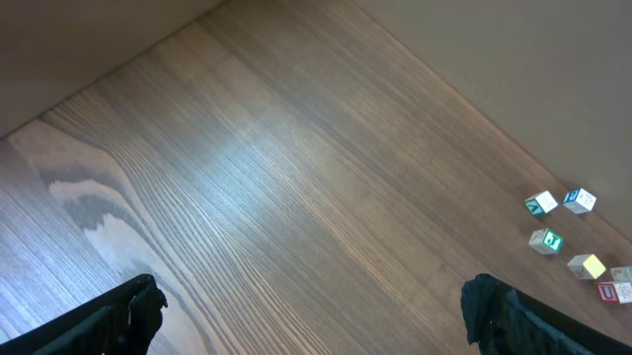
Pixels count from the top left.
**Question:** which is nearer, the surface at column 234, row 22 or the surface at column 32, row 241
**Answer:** the surface at column 32, row 241

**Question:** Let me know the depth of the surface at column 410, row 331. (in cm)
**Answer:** approximately 48 centimeters

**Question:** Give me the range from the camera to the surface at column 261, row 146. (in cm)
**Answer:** approximately 55 centimeters

